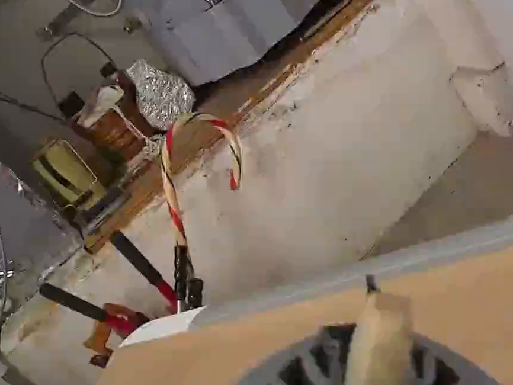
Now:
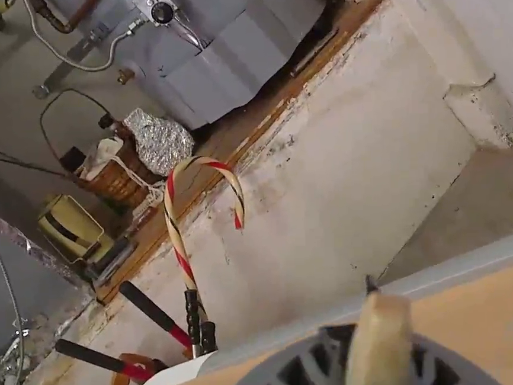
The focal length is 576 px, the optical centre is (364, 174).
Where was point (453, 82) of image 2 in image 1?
[461, 64]
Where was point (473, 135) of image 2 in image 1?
[476, 120]
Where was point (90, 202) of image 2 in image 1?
[85, 149]
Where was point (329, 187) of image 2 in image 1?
[327, 157]
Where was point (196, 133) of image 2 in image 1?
[199, 90]
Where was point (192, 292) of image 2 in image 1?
[181, 248]
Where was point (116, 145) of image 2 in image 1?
[116, 94]
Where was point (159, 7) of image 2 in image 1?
out of view
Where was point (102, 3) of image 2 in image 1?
out of view
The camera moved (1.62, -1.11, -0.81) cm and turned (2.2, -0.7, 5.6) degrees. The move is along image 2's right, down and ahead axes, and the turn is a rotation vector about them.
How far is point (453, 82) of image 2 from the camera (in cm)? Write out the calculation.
In image 1: (461, 64)
Lens distortion: small
With the camera's turn undone = (461, 64) rotated by (-2.2, 0.7, -5.6) degrees = (457, 77)
Shift in y = 77 - 82 = -5 px, too small to triangulate
Depth by eye: about 178.6 cm
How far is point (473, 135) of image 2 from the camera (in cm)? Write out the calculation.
In image 1: (476, 120)
Lens distortion: small
With the camera's turn undone = (476, 120) rotated by (-2.2, 0.7, -5.6) degrees = (478, 131)
Shift in x = 478 - 473 = 5 px, too small to triangulate
Depth by eye: about 189.2 cm
